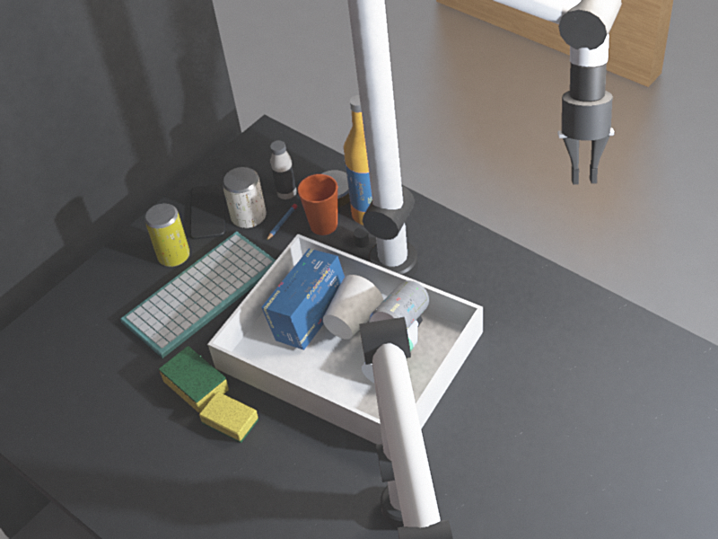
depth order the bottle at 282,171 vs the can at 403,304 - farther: bottle
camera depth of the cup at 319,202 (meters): 2.1
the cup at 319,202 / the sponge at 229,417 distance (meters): 0.5
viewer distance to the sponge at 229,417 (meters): 1.9
